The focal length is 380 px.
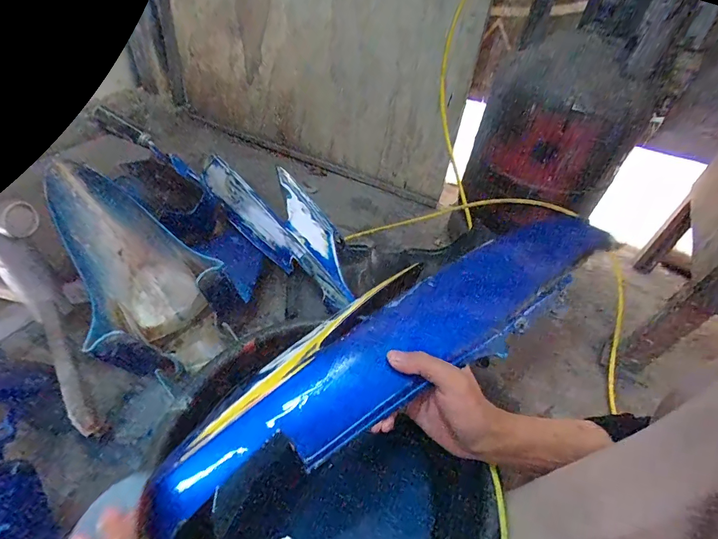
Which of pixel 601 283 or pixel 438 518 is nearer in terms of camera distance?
pixel 438 518

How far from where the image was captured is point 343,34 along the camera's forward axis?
37.11 inches

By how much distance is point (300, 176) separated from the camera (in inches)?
48.39

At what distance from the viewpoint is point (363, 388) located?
0.336 meters

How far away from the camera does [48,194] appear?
60.1 centimetres

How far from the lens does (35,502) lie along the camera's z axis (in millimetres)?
407

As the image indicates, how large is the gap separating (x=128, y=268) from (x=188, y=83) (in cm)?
100.6

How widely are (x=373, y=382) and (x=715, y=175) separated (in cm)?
89.4

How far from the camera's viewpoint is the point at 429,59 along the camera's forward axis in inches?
31.70

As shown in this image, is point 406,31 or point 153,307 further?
point 406,31

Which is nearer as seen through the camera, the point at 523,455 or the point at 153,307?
the point at 523,455

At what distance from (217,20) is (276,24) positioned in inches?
9.75

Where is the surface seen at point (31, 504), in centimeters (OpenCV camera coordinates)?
(-34.1, 24.5, 40.0)

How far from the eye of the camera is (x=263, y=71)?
3.860 ft

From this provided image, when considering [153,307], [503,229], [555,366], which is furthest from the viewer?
[503,229]

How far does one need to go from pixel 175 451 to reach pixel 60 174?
0.531m

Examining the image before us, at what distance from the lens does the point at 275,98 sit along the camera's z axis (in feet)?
4.032

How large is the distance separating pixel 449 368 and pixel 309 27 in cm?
100.5

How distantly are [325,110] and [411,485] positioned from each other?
3.371 feet

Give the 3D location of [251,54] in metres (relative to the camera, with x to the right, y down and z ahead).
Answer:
(-0.329, -0.656, 1.176)

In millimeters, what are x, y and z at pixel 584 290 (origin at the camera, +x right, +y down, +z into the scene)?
(548, 52, 936)

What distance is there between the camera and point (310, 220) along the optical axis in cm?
77.6

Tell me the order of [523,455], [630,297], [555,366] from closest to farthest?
[523,455], [555,366], [630,297]
